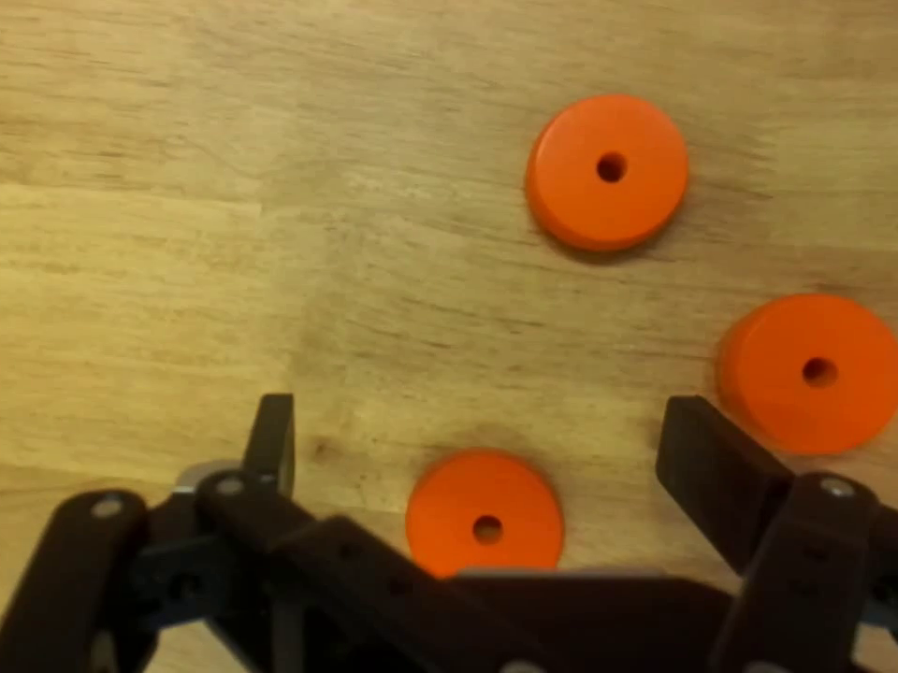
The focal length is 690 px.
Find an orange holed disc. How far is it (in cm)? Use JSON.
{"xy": [813, 367], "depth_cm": 15.9}
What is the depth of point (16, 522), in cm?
18.5
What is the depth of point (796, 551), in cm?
9.2
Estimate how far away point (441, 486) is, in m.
0.163
